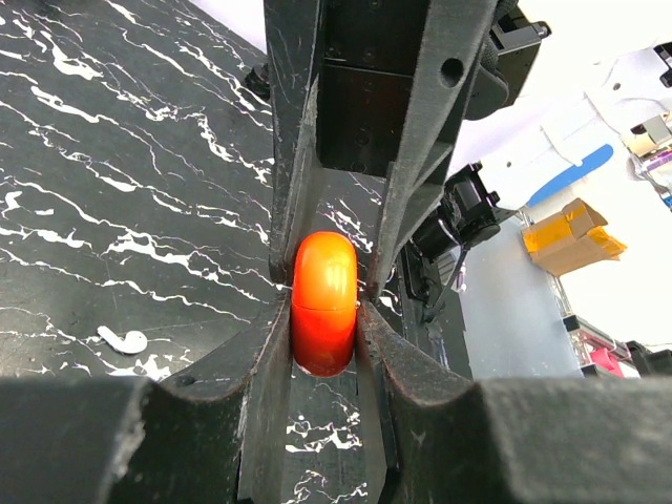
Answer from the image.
(1) Tell me the distance from the viewpoint to the surface at (571, 267). In centimetres, please. Tell me briefly.
Solution: The depth of the surface at (571, 267) is 91.1 cm.
(2) Compute the depth of the surface at (81, 58) in camera coordinates. In centimetres, please. Tell me briefly.
Solution: The surface at (81, 58) sits 38.5 cm from the camera.
(3) What's the depth to the surface at (501, 164) (centimetres)? Answer in a sentence.
Solution: Measured from the camera, the surface at (501, 164) is 47.7 cm away.
(4) Distance of the surface at (584, 169) from the lens (centimetres)? Answer in a sentence.
Solution: Judging by eye, the surface at (584, 169) is 238.8 cm from the camera.
(5) Distance from the surface at (228, 42) to the surface at (81, 58) (centimetres)? Answer in a sentence.
Solution: As the crow flies, the surface at (81, 58) to the surface at (228, 42) is 22.4 cm.
(6) Distance of the surface at (447, 252) from the lens (centimetres)? Answer in a sentence.
Solution: In camera coordinates, the surface at (447, 252) has a depth of 60.9 cm.
(7) Please report the distance between the lens and the surface at (483, 338). In centimetres, please. Answer in a sentence.
Solution: In this image, the depth of the surface at (483, 338) is roughly 60.6 cm.
(8) Work out how far the surface at (228, 42) is from the camera's viewpoint. In centimetres, please. Tell me briefly.
Solution: The surface at (228, 42) is at a depth of 55.8 cm.
